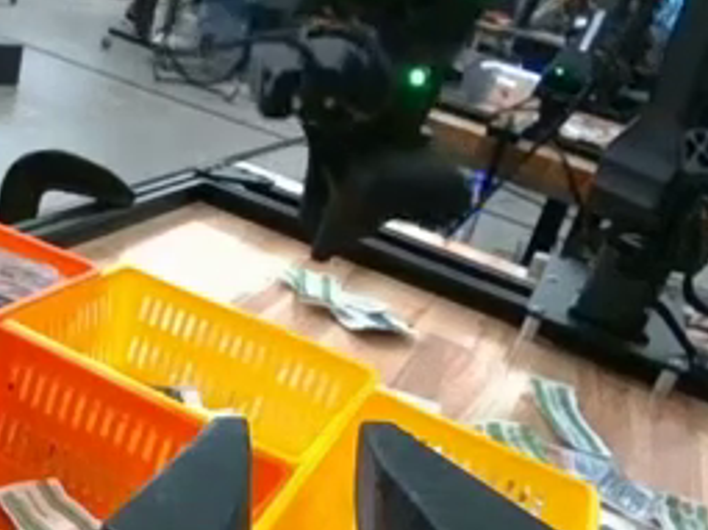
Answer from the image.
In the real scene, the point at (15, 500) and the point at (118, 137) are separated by 3.2 m, point to point.
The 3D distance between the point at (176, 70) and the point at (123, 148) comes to 0.9 m.
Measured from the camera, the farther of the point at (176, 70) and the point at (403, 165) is the point at (176, 70).
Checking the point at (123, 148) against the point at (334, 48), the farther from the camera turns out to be the point at (123, 148).
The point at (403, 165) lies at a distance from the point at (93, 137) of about 3.0 m.
